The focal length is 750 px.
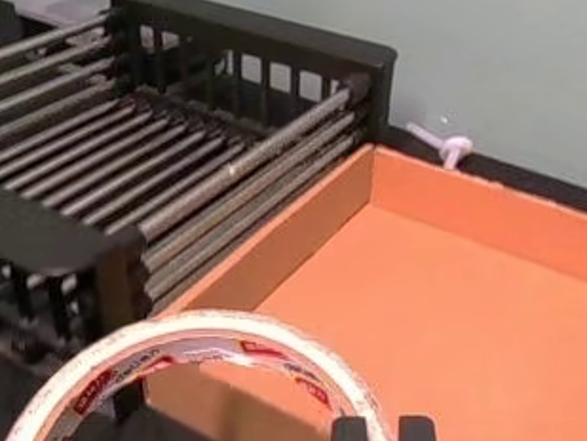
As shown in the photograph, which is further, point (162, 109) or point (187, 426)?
point (162, 109)

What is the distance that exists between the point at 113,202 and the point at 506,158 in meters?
0.27

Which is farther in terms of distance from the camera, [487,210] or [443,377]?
[487,210]

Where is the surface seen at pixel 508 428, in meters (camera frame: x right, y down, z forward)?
(0.091, 0.088, 0.310)

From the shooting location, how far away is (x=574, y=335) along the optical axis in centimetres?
35.8

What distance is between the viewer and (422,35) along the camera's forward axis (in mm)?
515

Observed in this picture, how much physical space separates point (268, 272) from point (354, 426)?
204mm

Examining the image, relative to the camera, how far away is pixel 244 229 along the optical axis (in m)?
0.36

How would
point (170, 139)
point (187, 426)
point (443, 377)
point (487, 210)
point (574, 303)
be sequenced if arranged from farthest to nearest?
1. point (170, 139)
2. point (487, 210)
3. point (574, 303)
4. point (443, 377)
5. point (187, 426)

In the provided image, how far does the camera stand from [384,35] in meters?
0.53

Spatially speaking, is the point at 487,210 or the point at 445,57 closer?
the point at 487,210

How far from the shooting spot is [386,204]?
45.1cm

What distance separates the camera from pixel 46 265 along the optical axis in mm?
261

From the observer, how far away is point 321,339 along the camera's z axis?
0.36 metres

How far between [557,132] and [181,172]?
0.25 m

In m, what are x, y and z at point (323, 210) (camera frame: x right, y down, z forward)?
(0.017, -0.006, 0.406)

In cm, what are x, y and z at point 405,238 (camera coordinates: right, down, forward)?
(6.5, 1.0, 42.7)

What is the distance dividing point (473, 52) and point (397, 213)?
0.442 ft

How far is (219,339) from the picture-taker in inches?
7.85

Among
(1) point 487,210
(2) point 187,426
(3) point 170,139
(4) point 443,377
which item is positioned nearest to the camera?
(2) point 187,426

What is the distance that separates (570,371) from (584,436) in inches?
1.53

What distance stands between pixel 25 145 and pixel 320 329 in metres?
0.24

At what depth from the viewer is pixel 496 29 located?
481 millimetres
